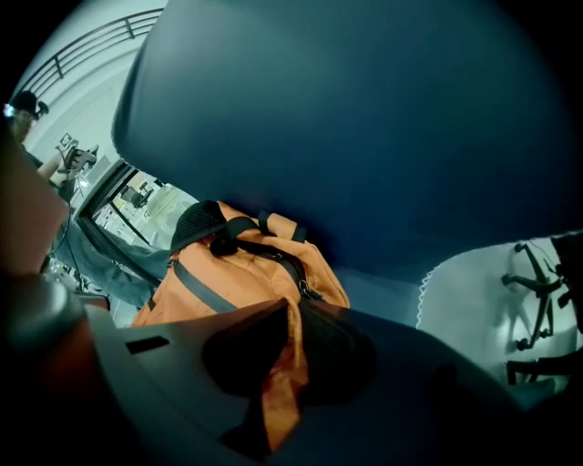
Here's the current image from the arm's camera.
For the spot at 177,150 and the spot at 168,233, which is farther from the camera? the spot at 168,233
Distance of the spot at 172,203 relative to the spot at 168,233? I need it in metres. 0.19 m
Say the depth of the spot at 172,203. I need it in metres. 0.65 m
